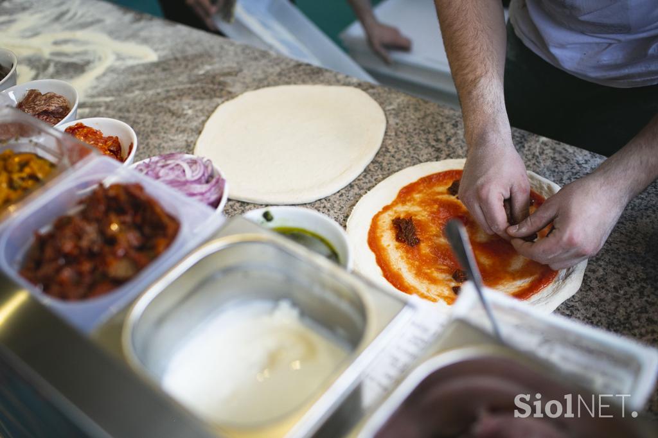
### What's the camera depth reading for the white ceramic bowl at column 306, row 223? (in m)
Around 0.803 meters

### What's the depth to the pizza with tomato sauce at column 424, row 245? (in m)
Around 0.909 meters

### If you stretched a string from the pizza with tomato sauce at column 424, row 245 straight to the white ceramic bowl at column 306, row 223, how long would it be? (in m)
Around 0.189 meters

### Length of the white ceramic bowl at column 306, row 223 (longest side)? (in m)
Around 0.128 meters

### What size is the pizza with tomato sauce at column 424, row 245 along its longest edge? (in m)
Around 0.317 meters

